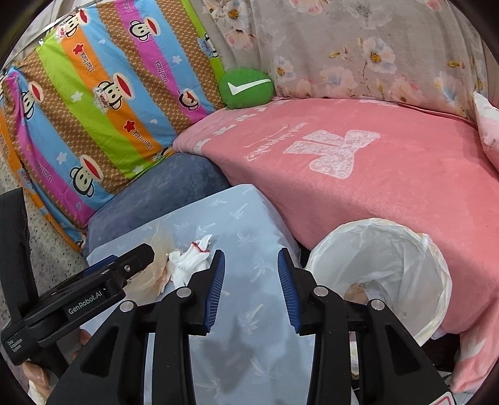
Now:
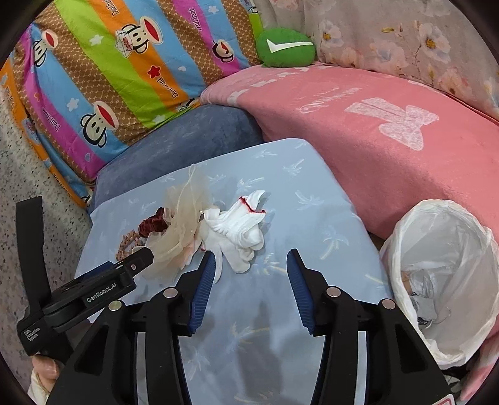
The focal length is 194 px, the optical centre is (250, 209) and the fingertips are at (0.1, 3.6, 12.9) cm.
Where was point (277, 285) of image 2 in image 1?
[228, 304]
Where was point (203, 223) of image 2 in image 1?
[169, 262]
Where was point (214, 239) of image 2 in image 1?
[178, 273]
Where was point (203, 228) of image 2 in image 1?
[170, 266]
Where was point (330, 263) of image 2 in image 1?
[257, 285]
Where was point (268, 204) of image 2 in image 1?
[217, 244]
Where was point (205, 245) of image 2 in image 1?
[173, 278]
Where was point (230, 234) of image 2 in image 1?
[187, 268]
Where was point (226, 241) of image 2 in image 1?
[185, 274]
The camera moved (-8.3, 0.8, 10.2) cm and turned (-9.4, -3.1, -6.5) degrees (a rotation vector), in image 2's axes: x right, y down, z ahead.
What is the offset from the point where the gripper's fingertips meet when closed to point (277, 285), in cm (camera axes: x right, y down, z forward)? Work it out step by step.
In image 1: (228, 304)
Lens distortion: too large to triangulate
Depth by eye ≈ 22.7 cm
Right of the camera ≈ 3.3 cm
Down from the camera ≈ 9.4 cm
From the fingertips = (right, down, depth) - fingertips = (3.3, 9.4, 22.7) - (0.1, 3.6, 12.9) = (3.2, 5.8, 9.8) cm
If I closed now, would that point be between the fingertips? no
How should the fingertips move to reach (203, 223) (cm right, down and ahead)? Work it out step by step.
In image 1: (169, 262)
Lens distortion: too large to triangulate
Depth by eye ≈ 30.1 cm
Right of the camera ≈ -7.5 cm
Down from the camera ≈ 2.1 cm
From the fingertips = (right, down, depth) - fingertips = (-7.5, 2.1, 30.1) - (0.1, 3.6, 12.9) = (-7.6, -1.5, 17.2) cm
If I closed now, would that point be between the fingertips? no
